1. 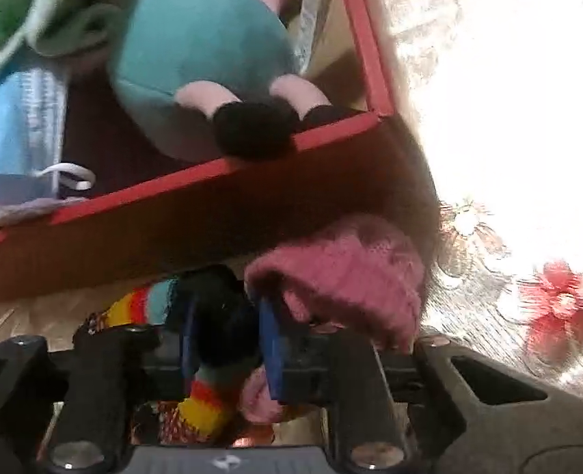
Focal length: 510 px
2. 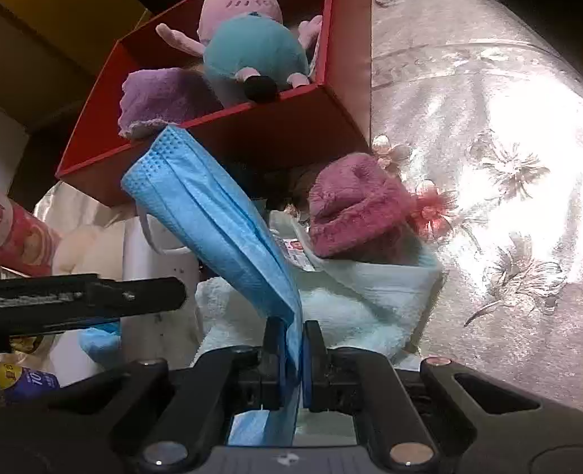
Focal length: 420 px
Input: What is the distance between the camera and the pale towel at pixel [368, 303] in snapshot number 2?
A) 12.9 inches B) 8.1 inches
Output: B
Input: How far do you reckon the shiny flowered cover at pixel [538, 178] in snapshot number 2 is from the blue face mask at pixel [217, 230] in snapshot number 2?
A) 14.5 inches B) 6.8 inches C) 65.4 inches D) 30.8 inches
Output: B
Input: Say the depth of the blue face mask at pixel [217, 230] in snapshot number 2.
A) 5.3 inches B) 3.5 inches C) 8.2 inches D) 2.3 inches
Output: A
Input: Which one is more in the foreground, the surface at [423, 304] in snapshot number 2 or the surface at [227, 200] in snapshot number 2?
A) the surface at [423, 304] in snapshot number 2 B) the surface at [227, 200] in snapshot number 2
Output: B
